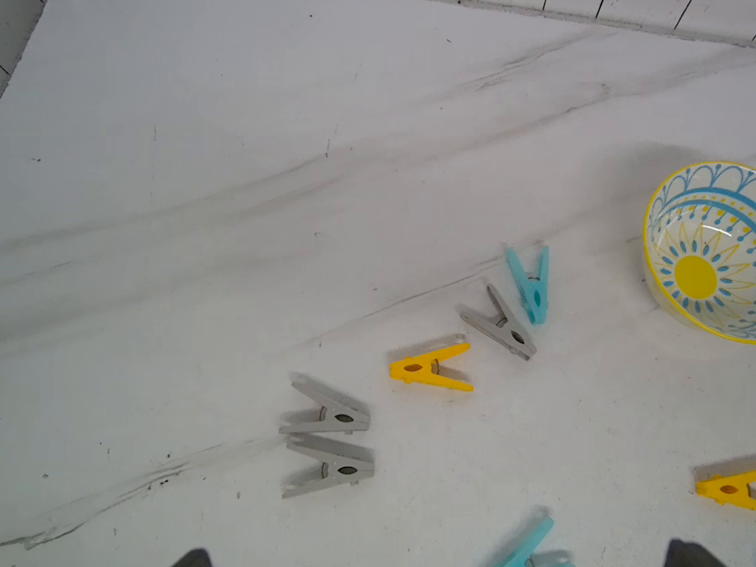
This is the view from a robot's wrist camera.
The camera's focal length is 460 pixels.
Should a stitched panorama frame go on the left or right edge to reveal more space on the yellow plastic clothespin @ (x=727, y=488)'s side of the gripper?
right
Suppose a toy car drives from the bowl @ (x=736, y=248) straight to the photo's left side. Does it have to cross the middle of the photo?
yes
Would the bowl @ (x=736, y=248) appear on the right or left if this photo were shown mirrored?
left
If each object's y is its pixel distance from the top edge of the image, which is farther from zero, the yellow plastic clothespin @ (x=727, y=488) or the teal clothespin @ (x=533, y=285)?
the yellow plastic clothespin
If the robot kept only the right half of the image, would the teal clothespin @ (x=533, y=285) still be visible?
yes
